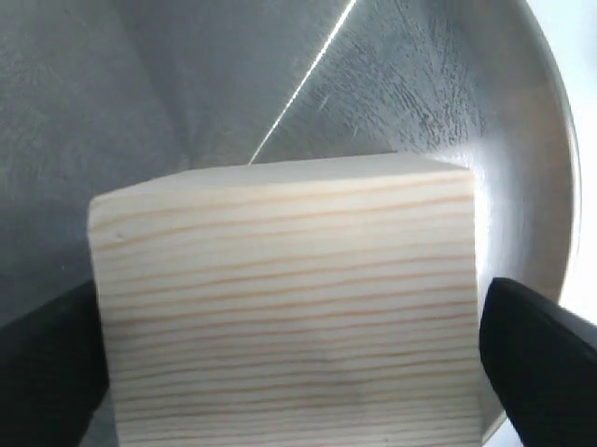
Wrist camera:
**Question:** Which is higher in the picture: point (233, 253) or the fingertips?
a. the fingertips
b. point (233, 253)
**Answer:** b. point (233, 253)

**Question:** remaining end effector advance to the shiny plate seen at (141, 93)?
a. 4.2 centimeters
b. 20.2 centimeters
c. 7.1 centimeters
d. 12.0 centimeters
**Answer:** c. 7.1 centimeters

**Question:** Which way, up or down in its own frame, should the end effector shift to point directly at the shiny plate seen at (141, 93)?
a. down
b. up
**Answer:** b. up

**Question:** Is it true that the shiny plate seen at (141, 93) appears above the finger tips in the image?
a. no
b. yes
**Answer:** b. yes

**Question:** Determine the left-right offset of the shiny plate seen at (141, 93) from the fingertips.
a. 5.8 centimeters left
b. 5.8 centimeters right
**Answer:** a. 5.8 centimeters left

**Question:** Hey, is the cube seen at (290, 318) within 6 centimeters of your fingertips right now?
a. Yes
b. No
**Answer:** a. Yes

